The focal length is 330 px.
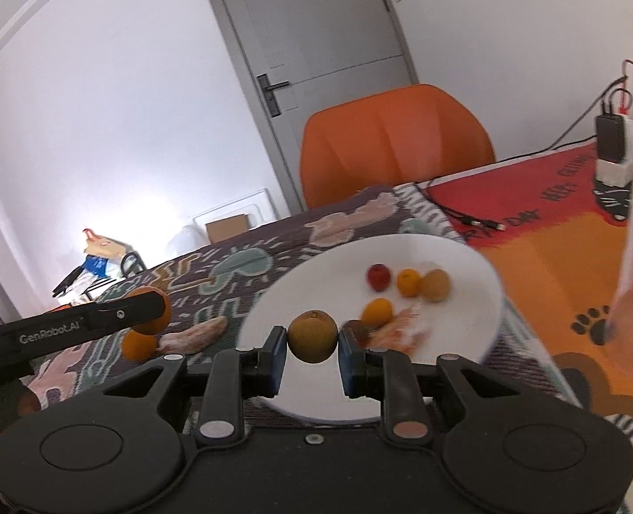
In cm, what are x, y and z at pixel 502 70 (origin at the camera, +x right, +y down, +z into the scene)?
(58.0, -58.1, 78.7)

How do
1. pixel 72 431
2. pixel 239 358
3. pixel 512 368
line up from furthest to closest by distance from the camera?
pixel 512 368, pixel 239 358, pixel 72 431

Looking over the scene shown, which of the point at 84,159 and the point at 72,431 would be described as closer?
the point at 72,431

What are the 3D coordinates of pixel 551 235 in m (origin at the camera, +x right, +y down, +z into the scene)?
(0.258, -0.023, 0.295)

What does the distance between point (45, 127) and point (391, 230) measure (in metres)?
2.251

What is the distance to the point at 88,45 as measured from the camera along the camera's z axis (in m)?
1.277

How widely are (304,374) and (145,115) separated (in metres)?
1.804

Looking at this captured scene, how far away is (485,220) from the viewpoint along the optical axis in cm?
35.4

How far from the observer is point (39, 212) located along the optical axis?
5.555ft

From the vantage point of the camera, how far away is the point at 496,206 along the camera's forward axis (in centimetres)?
38.8

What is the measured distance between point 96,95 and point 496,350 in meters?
2.111

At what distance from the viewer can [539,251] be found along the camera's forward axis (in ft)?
0.927

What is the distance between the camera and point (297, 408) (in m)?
0.176

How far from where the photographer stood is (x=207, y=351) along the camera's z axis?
1.026 feet

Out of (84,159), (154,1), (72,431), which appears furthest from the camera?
(84,159)

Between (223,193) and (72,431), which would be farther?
(223,193)

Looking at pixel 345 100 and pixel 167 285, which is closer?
pixel 167 285

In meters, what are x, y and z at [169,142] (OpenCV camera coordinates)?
(-0.803, -0.625, 1.597)

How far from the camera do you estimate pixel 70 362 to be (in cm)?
37.7

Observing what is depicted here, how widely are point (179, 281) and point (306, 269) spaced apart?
26.3 cm

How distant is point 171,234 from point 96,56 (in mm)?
1210

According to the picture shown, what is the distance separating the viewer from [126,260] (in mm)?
1741

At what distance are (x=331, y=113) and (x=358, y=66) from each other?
95.9 cm
